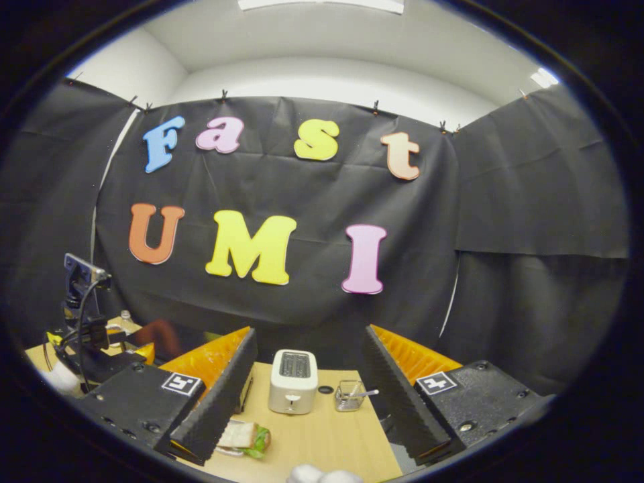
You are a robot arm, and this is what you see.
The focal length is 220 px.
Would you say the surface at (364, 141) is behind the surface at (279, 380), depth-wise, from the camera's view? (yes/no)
Yes
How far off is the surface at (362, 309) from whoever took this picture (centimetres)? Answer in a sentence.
The surface at (362, 309) is at a depth of 81.8 centimeters.
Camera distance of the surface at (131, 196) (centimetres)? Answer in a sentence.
The surface at (131, 196) is at a depth of 72.7 centimeters.
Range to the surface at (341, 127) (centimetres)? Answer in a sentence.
Seen from the camera, the surface at (341, 127) lies at a depth of 88.9 centimeters.
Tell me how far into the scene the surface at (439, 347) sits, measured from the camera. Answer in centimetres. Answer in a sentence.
The surface at (439, 347) sits 78.2 centimeters from the camera.
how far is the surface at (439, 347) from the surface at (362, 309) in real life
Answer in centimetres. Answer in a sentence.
As the crow flies, the surface at (362, 309) to the surface at (439, 347) is 47.6 centimeters.
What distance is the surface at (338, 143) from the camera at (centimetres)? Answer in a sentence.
The surface at (338, 143) sits 88.2 centimeters from the camera.
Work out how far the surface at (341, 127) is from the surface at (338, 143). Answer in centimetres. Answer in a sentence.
In the real scene, the surface at (341, 127) and the surface at (338, 143) are separated by 11.0 centimeters, point to point.
